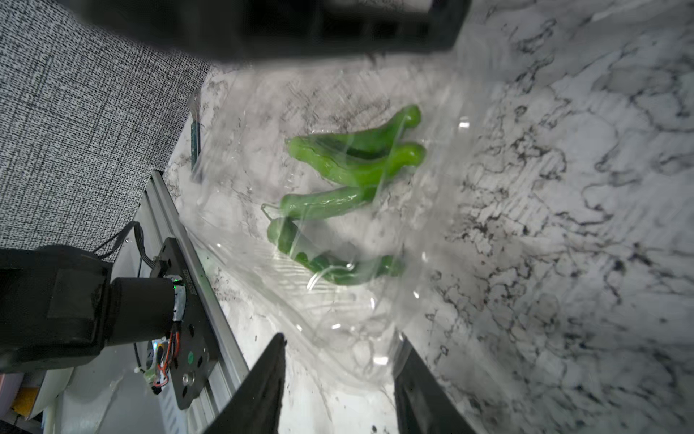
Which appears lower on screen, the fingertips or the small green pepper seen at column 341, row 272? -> the fingertips
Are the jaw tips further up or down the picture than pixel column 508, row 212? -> down
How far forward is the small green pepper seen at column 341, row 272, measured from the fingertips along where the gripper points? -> 7.0 centimetres
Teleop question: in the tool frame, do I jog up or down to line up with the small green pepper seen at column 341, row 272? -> down
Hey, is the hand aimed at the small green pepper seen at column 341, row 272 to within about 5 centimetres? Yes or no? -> yes
